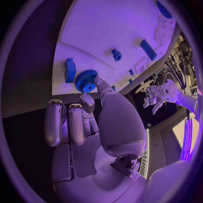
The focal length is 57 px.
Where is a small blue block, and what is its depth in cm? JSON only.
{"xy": [70, 69], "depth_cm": 6.5}
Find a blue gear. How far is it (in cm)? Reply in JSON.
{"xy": [86, 80], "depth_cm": 12.3}
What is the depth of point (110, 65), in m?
0.110
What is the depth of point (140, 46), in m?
0.080
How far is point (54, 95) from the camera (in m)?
0.124
